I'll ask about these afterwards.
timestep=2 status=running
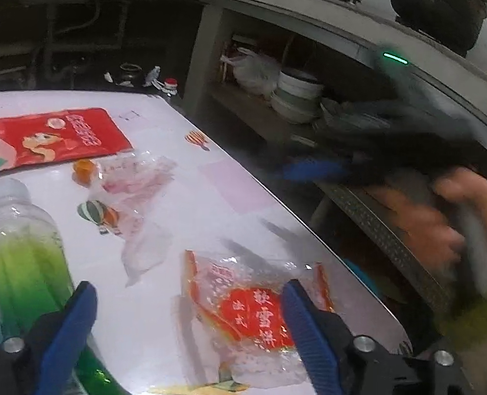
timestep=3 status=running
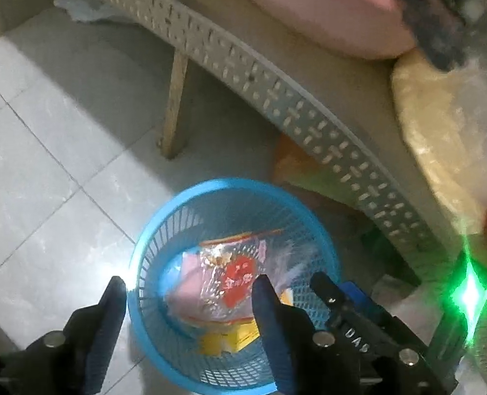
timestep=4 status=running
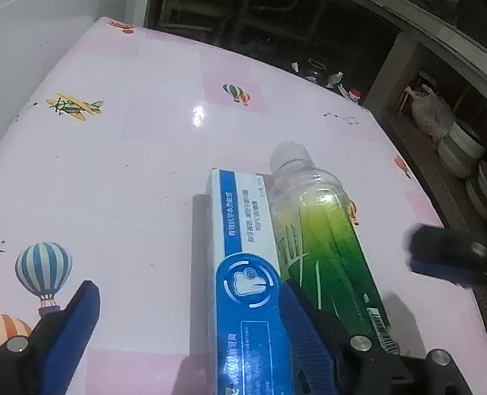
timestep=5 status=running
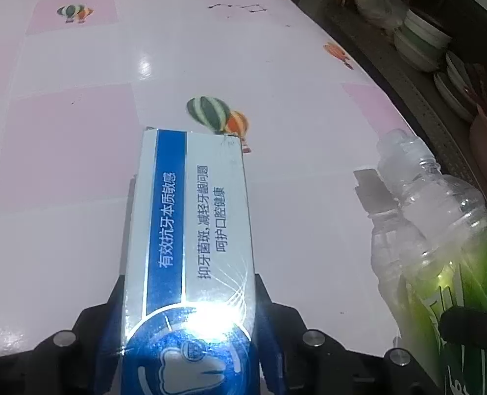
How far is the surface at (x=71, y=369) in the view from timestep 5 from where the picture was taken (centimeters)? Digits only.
5.9

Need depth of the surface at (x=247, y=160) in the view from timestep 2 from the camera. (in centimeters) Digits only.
136.3

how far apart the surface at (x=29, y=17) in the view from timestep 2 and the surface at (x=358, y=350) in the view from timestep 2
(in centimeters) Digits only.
164.6

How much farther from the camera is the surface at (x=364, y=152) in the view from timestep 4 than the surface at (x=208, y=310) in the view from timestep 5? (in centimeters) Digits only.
34.9

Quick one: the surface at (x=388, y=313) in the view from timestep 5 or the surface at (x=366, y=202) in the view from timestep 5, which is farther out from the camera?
surface at (x=366, y=202) in the view from timestep 5

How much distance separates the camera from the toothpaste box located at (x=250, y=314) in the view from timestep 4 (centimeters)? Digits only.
16.9

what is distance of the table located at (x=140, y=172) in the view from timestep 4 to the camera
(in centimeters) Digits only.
25.9

